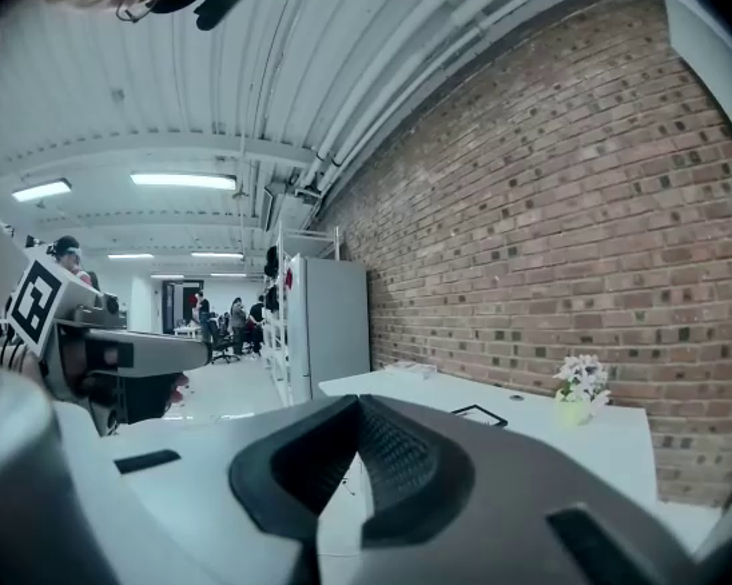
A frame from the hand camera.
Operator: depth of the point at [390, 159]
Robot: 1.436 meters
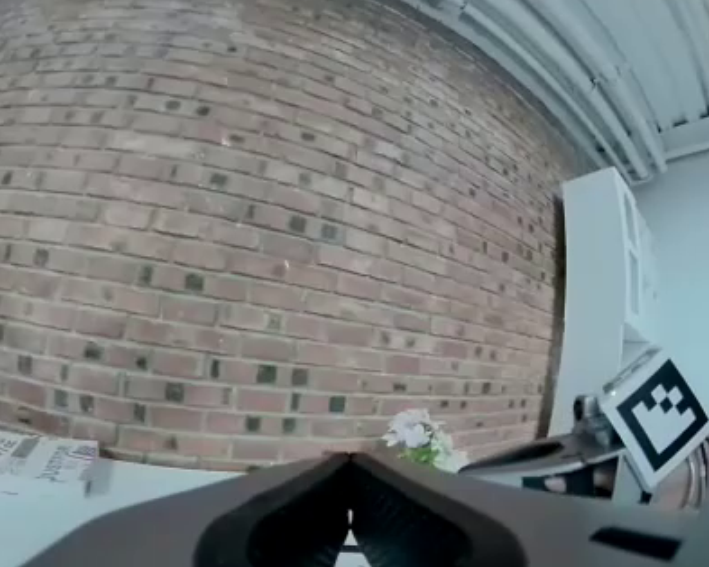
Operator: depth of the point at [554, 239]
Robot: 1.112 meters
